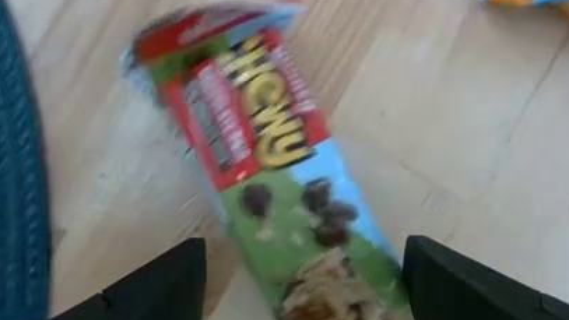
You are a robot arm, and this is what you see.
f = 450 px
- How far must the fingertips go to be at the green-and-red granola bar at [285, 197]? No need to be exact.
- Estimated at 0.02 meters.
